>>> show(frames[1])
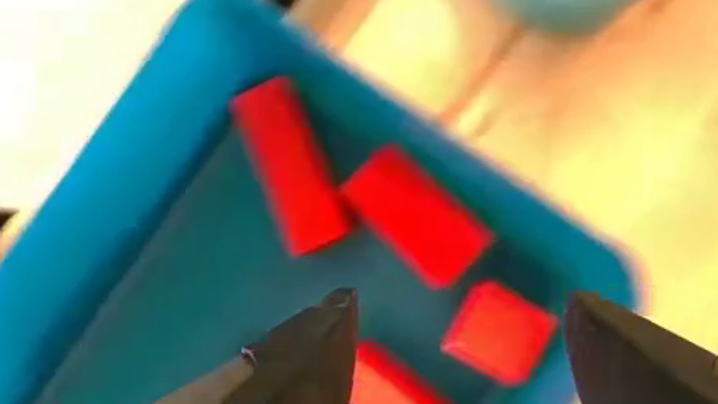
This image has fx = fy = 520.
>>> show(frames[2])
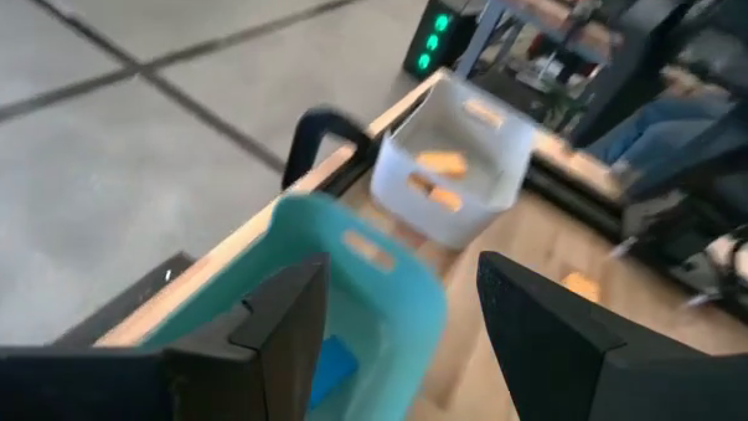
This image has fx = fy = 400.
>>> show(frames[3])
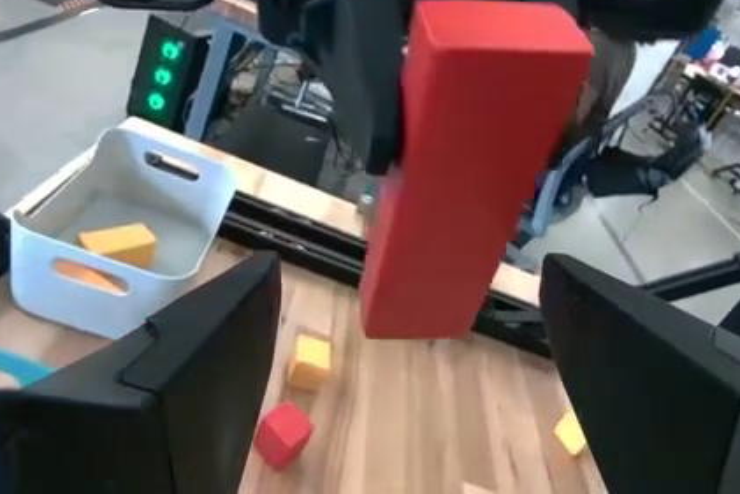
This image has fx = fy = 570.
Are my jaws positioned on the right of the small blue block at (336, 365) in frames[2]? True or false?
true

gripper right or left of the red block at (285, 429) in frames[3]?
right

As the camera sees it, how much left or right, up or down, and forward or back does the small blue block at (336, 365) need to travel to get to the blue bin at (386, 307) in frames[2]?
right: 36 mm, up: 31 mm, forward: 38 mm

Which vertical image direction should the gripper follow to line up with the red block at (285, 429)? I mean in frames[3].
down

